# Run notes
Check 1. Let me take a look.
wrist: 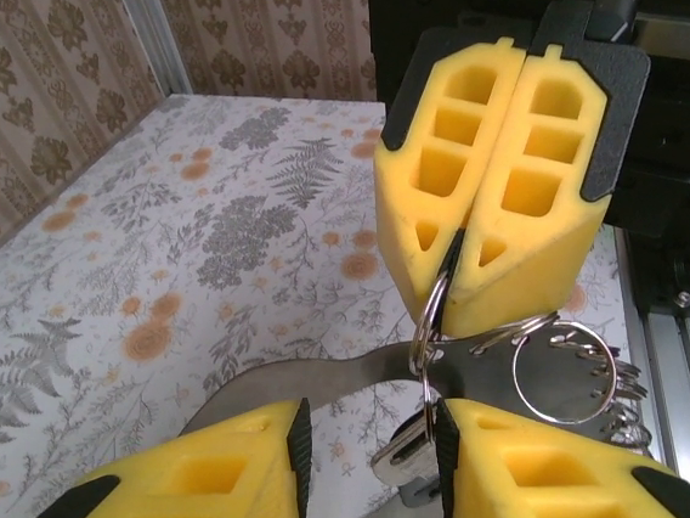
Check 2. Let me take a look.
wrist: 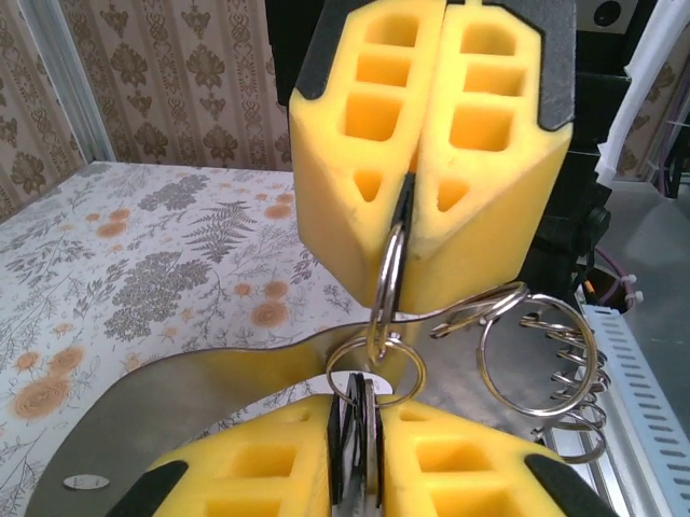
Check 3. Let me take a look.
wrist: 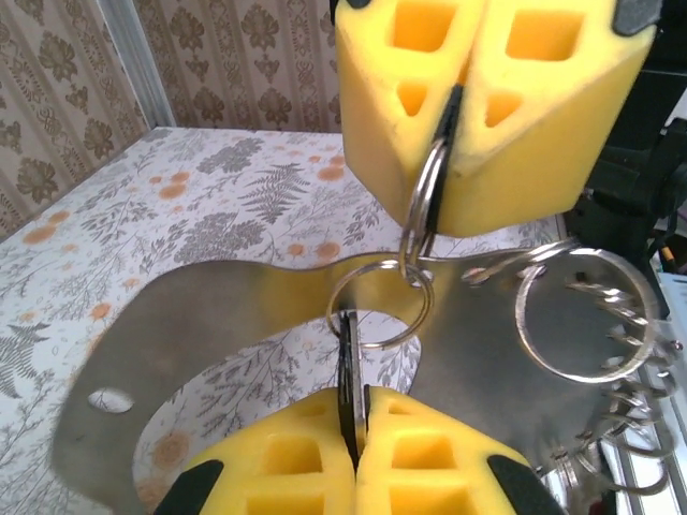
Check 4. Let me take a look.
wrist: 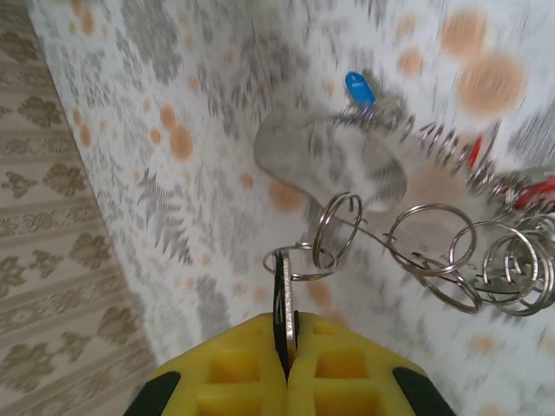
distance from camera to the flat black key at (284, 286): 0.079 m
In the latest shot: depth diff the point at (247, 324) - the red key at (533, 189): -0.132 m
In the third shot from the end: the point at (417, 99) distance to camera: 0.075 m
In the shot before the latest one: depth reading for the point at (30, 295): 0.472 m
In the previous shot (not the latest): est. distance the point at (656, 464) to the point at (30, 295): 0.616 m
